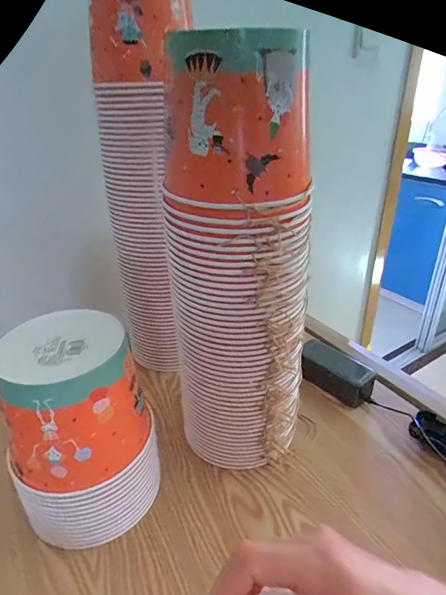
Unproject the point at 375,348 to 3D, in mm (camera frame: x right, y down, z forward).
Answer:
(1087, 362, 2764)

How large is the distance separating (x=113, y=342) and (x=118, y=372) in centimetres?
3.1

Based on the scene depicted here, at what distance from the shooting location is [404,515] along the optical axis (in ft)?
1.506

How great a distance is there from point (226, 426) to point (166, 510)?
4.86 inches

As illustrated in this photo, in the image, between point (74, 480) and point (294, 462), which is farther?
point (294, 462)

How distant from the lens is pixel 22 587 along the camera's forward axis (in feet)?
1.328

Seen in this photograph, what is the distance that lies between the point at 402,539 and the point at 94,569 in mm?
342

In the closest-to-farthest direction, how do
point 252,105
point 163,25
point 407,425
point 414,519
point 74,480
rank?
1. point 252,105
2. point 74,480
3. point 414,519
4. point 163,25
5. point 407,425

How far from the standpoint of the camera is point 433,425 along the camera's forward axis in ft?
1.780

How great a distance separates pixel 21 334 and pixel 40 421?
0.350 ft

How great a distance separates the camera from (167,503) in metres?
0.485

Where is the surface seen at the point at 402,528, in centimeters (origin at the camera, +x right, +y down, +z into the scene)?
(20.6, 26.5, 44.7)

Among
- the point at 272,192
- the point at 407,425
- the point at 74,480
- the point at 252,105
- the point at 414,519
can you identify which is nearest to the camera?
the point at 252,105

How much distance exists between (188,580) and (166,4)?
0.677 meters

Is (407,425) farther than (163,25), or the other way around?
(407,425)

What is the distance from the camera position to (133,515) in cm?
45.7

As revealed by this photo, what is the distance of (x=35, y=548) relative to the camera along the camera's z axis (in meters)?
0.434

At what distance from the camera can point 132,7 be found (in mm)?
489

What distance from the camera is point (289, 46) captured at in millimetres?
327

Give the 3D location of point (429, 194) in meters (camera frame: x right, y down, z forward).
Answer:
(0.984, -0.491, 1.859)

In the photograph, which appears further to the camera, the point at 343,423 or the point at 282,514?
the point at 343,423

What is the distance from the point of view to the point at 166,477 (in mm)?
518

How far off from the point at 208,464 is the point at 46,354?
26.5 centimetres
